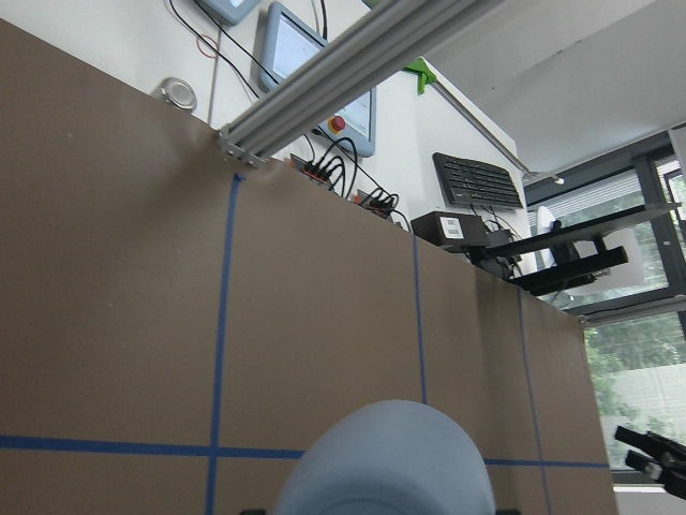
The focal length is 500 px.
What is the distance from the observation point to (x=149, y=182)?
1.892ft

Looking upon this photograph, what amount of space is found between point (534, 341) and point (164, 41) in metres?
1.012

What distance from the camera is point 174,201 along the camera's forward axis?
1.947ft

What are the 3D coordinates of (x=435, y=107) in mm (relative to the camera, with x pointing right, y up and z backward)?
(262, 430, -1409)

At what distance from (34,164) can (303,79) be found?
0.946ft

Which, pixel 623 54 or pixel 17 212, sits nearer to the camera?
pixel 17 212

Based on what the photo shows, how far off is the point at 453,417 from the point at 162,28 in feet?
2.664

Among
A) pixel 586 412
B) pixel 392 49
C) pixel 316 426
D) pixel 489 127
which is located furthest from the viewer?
pixel 489 127

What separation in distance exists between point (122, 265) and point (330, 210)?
1.154 feet

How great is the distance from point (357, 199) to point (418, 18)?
54.9cm

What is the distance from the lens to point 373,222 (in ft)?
2.852

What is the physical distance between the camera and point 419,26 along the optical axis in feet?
1.547

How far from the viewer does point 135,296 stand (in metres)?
0.529

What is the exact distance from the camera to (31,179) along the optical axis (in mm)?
485

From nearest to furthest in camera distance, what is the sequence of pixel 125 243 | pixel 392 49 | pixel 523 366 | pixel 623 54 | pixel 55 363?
pixel 55 363 < pixel 392 49 < pixel 125 243 < pixel 523 366 < pixel 623 54

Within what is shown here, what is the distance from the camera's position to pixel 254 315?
0.631 metres

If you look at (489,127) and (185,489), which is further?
(489,127)

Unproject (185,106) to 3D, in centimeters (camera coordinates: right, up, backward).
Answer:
(-22.6, 22.0, -71.7)

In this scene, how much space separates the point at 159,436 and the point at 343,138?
66.7cm

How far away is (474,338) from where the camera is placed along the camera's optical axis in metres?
1.005

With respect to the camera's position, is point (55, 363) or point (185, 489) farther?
point (185, 489)

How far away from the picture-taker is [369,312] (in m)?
0.795

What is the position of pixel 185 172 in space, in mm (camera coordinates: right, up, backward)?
(-195, 108, -617)
